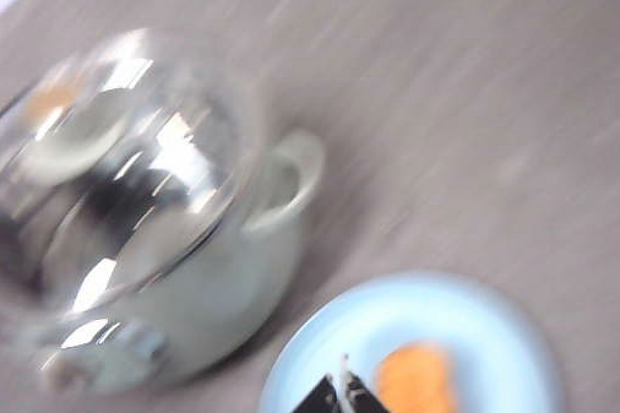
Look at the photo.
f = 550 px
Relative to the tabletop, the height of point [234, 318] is 5.9 cm.
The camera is 39.8 cm above the tabletop.
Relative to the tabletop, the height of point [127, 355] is 8.8 cm.
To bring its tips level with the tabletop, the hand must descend 27.2 cm.
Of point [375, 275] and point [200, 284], point [200, 284] is higher.
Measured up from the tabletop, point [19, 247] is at 8.8 cm.
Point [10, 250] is 9.5 cm above the tabletop.
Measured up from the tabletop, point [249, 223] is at 11.9 cm.
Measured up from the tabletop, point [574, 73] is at 0.0 cm.
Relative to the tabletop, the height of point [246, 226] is 11.9 cm.
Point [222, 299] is 8.3 cm above the tabletop.
